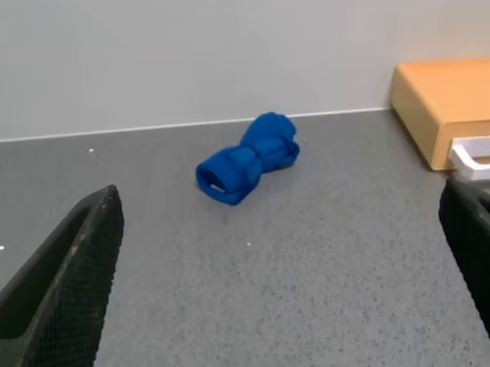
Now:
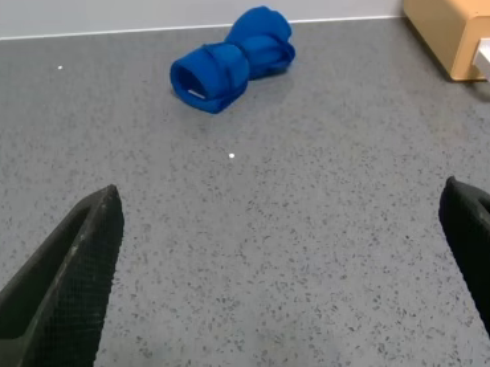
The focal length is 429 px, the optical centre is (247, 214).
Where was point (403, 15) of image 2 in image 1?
[392, 107]
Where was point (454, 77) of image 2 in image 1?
[434, 168]
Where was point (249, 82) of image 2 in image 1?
[262, 176]
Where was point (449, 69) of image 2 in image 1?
[430, 161]
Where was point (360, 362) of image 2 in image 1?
out of view
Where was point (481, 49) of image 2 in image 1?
[454, 147]
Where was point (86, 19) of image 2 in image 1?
[123, 119]
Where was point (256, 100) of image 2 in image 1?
[267, 192]
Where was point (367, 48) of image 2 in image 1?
[361, 140]
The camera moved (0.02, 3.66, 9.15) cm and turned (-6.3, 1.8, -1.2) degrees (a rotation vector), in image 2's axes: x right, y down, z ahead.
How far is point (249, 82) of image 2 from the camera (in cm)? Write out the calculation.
In image 1: (262, 176)
Lens distortion: small
Without the rotation = (262, 176) rotated by (6.3, -1.8, 1.2) degrees = (250, 128)
Parallax in y = 128 - 82 = 46 px
Pixels from centre = 128 - 214 = -86 px
Depth = (focal length * move down - pixels from centre * move ahead) / parallax = (429 * 3.66 - (-86) * 9.15) / 46 = (1570.14 - (-786.9)) / 46 = 2357.04 / 46 = 51.2 cm
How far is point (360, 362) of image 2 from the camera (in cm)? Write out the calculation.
In image 1: out of view, so can't triangulate
Depth ~ 26.9 cm
